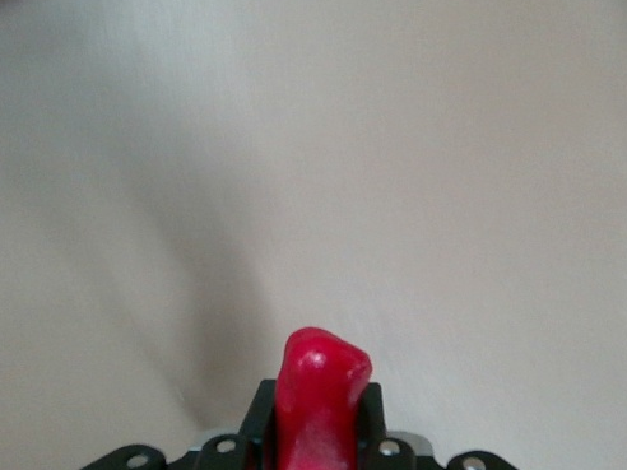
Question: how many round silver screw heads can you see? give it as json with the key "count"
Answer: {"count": 4}

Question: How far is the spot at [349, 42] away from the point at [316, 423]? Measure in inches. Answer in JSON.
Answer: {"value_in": 8.2}

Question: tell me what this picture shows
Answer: a glossy red, rounded object sits in a black gripper at the bottom edge, against a plain pale greyish surface with a soft shadow on the left.

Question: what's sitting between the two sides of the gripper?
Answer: a shiny, lumpy red thing is between the two sides of the gripper.

